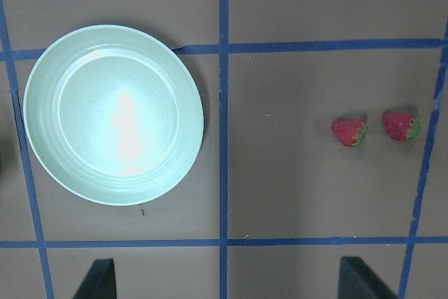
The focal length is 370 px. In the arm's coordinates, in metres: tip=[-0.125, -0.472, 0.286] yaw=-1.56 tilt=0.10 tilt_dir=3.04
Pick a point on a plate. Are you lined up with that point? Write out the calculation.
Plate: at (114, 119)
Where the gripper would land: (217, 132)
Offset right in the picture ≈ -0.116 m
Offset up in the picture ≈ 0.018 m
Picture right, in the arm's axes = (cos(yaw), sin(yaw)) = (cos(-1.56), sin(-1.56)) = (0.011, -1.000)
Picture up, in the arm's axes = (-sin(yaw), cos(yaw)) = (1.000, 0.011)
Move = offset right × picture right + offset up × picture up = -0.116 × (0.011, -1.000) + 0.018 × (1.000, 0.011) = (0.017, 0.116) m
Goal = tip + move = (-0.125, -0.472) + (0.017, 0.116) = (-0.108, -0.356) m
Distance to move = √(0.017² + 0.116²) = 0.117 m
Lined up (within 0.02 m)? 0.117 ≥ 0.02, so no
